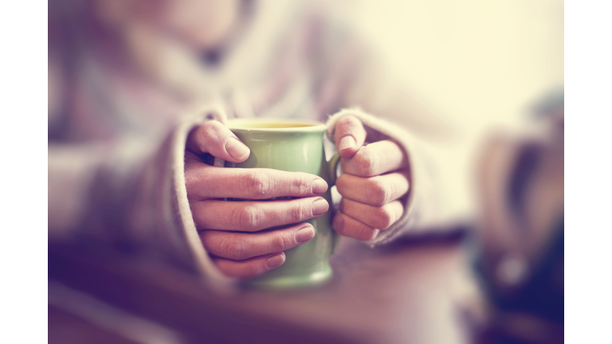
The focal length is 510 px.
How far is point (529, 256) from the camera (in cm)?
39.8
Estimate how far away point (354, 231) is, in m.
0.366
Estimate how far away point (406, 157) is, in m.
0.375
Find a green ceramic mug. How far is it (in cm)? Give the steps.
Location: (292, 158)
Edge pixels: (280, 119), (310, 283)
Span in pixels = √((310 − 280)² + (283 − 119)²) = 167 px
Real span ≈ 11.3 cm
Depth = focal length × real span ÷ span in pixels = 510 × 11.3 ÷ 167 = 34.5 cm
